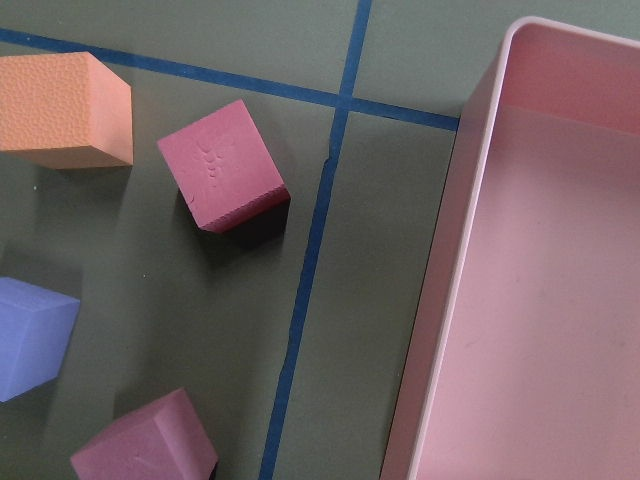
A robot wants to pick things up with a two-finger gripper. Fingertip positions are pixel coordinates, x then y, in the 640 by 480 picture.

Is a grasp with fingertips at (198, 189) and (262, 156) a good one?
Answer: No

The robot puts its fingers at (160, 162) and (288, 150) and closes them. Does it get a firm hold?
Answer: Yes

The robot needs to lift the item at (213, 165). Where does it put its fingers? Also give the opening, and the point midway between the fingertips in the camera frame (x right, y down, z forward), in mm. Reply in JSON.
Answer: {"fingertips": [[177, 200], [284, 146]], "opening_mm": 82, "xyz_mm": [-62, -45, 318]}

